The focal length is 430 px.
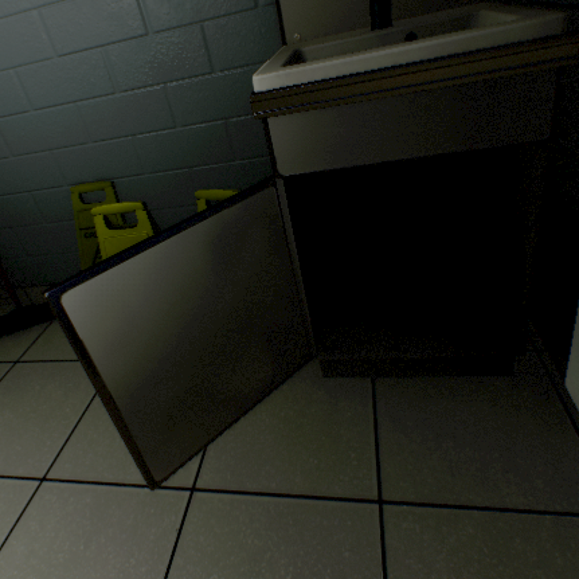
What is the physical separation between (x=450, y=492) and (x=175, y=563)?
69 centimetres

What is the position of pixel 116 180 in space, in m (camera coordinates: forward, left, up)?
(1.74, 0.75, 0.47)

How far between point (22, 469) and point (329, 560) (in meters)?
1.00

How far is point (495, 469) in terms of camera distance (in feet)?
3.86

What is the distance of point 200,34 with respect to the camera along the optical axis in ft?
4.49

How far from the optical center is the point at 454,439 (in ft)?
4.11

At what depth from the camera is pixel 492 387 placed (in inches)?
53.8

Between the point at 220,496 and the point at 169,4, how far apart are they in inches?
60.3

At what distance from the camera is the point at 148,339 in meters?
0.97

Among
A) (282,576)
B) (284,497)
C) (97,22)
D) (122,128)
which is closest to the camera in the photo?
(282,576)

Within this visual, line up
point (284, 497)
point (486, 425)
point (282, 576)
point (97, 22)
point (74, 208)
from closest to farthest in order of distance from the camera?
point (282, 576) → point (284, 497) → point (486, 425) → point (97, 22) → point (74, 208)

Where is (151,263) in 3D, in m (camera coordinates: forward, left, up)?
(0.91, 0.30, 0.06)

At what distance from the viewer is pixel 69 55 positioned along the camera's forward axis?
145cm

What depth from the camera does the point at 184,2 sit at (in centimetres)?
131

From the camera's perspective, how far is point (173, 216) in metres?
1.82

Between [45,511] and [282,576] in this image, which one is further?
[45,511]

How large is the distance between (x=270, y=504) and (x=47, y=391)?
102cm

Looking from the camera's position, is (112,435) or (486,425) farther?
(112,435)

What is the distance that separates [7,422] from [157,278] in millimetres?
1095

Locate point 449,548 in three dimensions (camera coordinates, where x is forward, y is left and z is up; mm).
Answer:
(1052, -342, -558)

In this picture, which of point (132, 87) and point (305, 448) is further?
point (132, 87)

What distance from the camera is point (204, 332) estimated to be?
108 centimetres

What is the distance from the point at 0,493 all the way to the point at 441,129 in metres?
1.60
